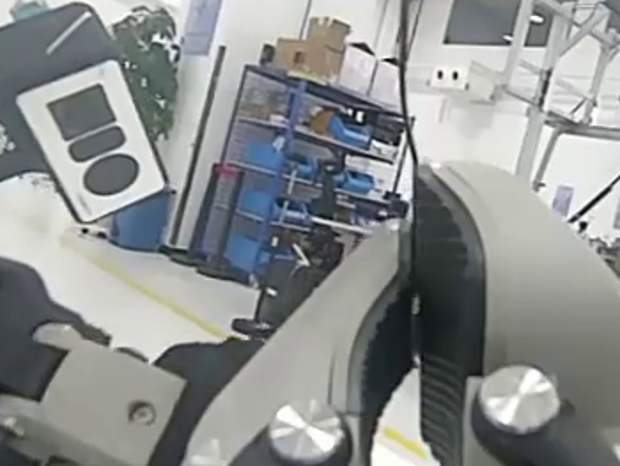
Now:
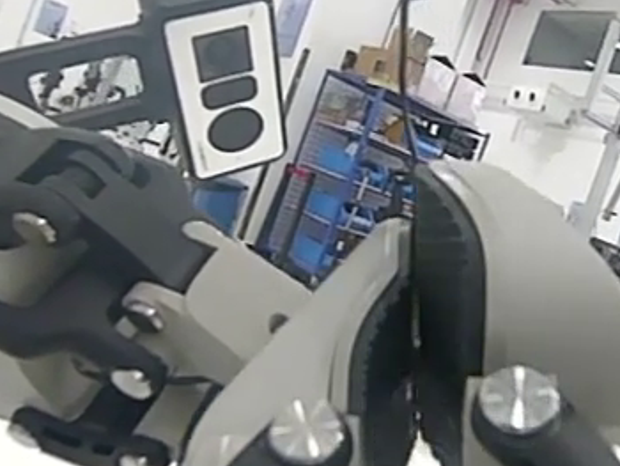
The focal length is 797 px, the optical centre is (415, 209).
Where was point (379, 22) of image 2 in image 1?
[293, 14]
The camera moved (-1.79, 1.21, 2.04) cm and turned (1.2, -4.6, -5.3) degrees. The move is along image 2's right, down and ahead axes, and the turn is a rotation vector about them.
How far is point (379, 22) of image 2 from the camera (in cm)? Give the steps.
Match in image 1: (293, 14)
Lens distortion: small
With the camera's turn undone = (293, 14) rotated by (-1.2, 4.6, 5.3) degrees = (376, 26)
Shift in y = 26 − 22 = 4 px, too small to triangulate
Estimated depth ≈ 529.5 cm
